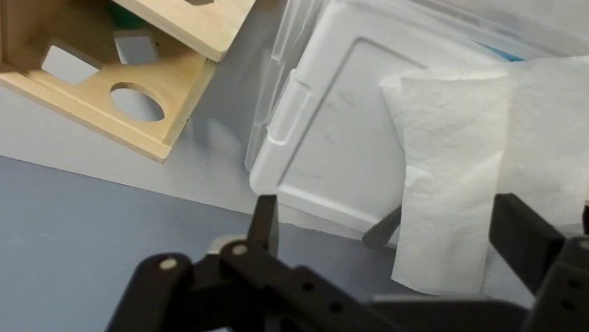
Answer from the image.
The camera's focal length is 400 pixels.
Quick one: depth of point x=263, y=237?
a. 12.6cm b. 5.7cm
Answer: a.
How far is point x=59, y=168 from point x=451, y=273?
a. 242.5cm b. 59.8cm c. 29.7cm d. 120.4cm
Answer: b.
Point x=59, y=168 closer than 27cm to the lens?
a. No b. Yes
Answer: a.
